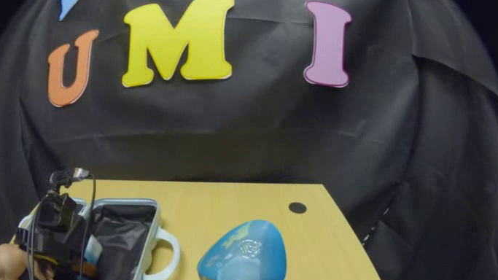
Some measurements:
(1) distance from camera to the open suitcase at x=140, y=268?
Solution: From the viewpoint of this photo, the open suitcase at x=140, y=268 is 13.4 inches away.
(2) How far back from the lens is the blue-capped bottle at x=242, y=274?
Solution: In this image, the depth of the blue-capped bottle at x=242, y=274 is roughly 3.0 inches.
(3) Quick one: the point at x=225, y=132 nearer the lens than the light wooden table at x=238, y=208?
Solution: No
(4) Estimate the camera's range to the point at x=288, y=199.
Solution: From where the picture was taken, the point at x=288, y=199 is about 28.5 inches away.
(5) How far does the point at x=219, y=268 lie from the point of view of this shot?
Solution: The depth of the point at x=219, y=268 is 3.1 inches.
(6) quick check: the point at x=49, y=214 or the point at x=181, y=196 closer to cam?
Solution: For the point at x=49, y=214 versus the point at x=181, y=196, closer to the camera is the point at x=49, y=214.
